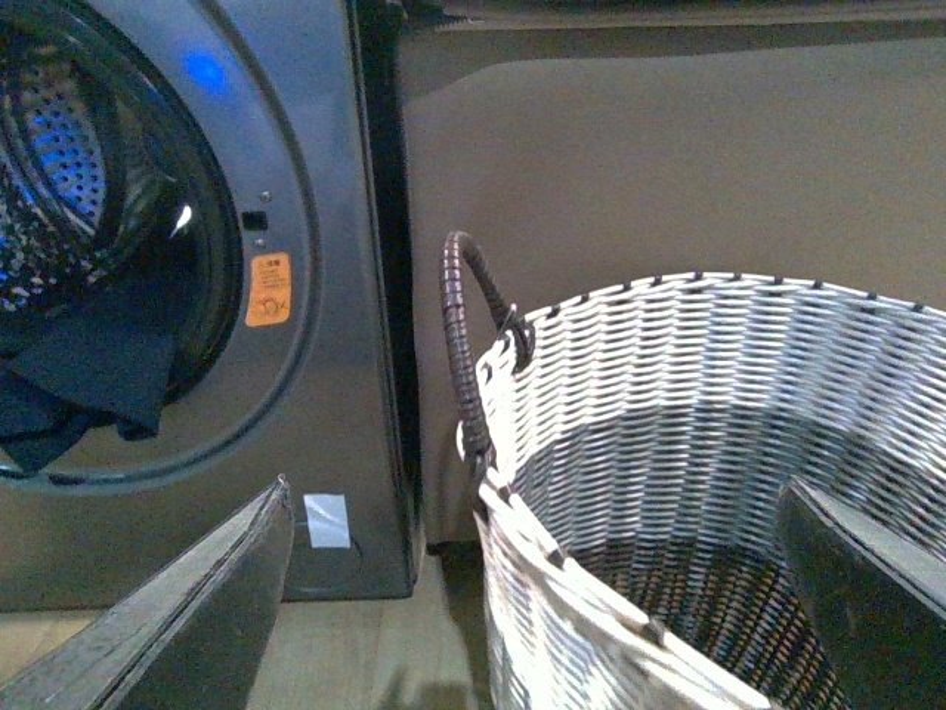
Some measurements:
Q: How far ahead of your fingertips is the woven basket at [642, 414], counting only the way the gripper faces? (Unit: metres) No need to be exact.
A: Approximately 0.32 m.
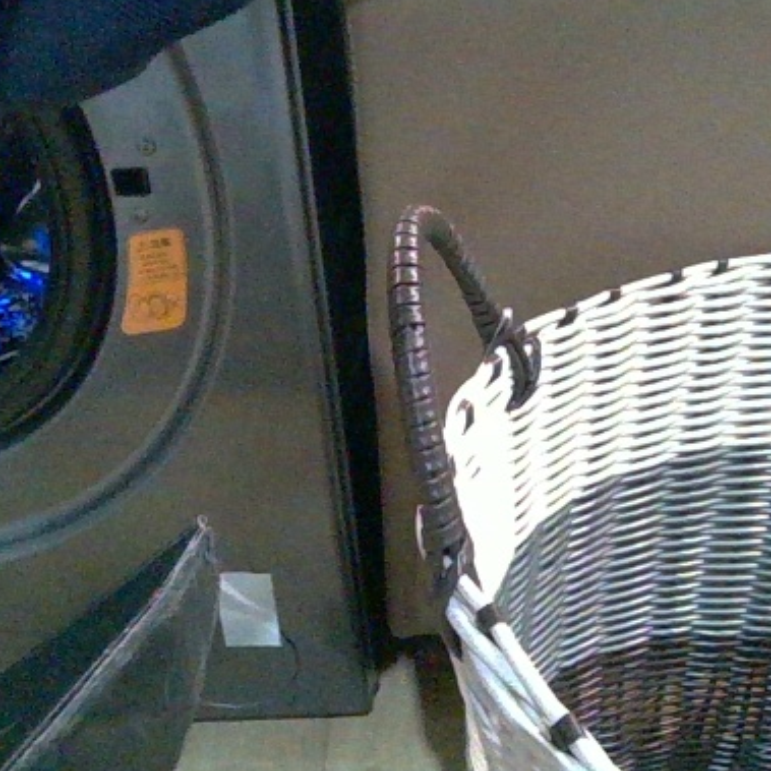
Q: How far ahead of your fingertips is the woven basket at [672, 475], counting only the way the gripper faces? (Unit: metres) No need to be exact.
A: Approximately 0.29 m.
